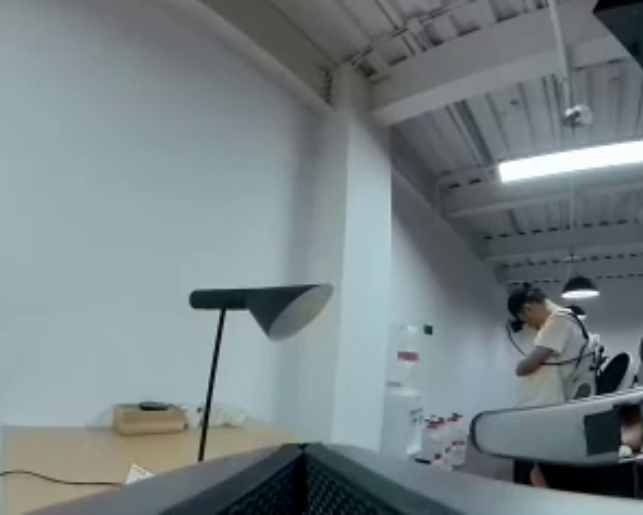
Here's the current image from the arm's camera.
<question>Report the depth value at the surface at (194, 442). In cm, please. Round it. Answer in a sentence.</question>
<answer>The surface at (194, 442) lies at roughly 94 cm from the camera.</answer>
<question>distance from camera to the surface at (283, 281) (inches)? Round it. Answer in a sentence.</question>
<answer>Seen from the camera, the surface at (283, 281) lies at a depth of 66 in.</answer>
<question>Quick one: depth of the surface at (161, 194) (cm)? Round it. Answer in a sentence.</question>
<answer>The surface at (161, 194) appears at a camera distance of 120 cm.</answer>
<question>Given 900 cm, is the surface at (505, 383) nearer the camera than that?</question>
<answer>yep</answer>
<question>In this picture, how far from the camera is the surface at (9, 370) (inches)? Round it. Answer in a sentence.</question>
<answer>The distance between the lens and the surface at (9, 370) is 28 in.</answer>
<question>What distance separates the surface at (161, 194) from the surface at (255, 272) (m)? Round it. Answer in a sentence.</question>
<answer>A straight line from the surface at (161, 194) to the surface at (255, 272) would be 0.56 m long.</answer>
